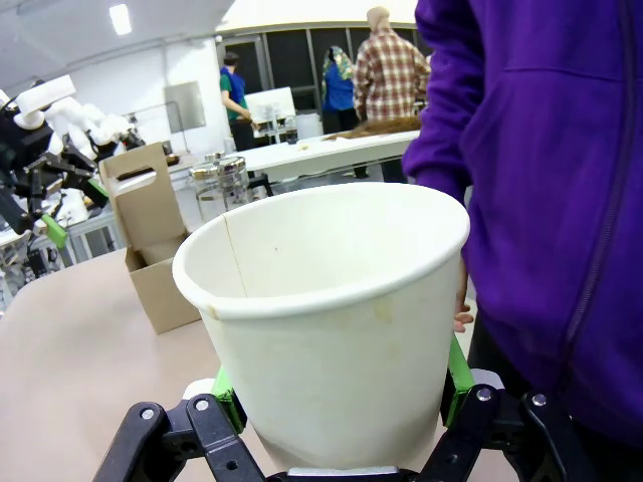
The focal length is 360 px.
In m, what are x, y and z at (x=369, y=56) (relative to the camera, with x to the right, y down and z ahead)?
(0.303, -1.225, 2.102)

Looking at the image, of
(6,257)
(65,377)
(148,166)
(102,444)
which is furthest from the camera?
(6,257)

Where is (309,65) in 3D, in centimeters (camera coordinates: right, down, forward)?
(-21.4, -334.3, 611.6)

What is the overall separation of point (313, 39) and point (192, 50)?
2221 millimetres

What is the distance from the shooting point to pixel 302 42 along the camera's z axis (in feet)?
19.471

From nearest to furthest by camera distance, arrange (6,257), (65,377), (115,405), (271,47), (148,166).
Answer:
(115,405)
(65,377)
(148,166)
(6,257)
(271,47)

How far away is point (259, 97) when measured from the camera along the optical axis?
14.829ft

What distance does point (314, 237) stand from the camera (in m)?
0.147

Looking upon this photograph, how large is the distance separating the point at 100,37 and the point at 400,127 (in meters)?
4.544

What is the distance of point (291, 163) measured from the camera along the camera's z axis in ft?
5.004

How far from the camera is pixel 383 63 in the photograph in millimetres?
2071

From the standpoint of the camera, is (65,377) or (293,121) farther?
(293,121)

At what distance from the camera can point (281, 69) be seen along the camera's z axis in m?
5.945

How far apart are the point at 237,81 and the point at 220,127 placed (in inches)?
82.04

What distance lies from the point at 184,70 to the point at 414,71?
15.077 feet

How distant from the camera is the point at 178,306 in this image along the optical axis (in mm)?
430

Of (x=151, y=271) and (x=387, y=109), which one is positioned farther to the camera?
(x=387, y=109)

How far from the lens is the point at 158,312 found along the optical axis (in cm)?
42.0

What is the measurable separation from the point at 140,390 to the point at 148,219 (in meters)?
0.235

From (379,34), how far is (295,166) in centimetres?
123.2

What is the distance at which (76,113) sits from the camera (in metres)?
1.687

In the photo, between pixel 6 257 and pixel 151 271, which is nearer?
pixel 151 271

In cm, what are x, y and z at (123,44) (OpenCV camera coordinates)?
(-304.4, -313.2, 440.2)
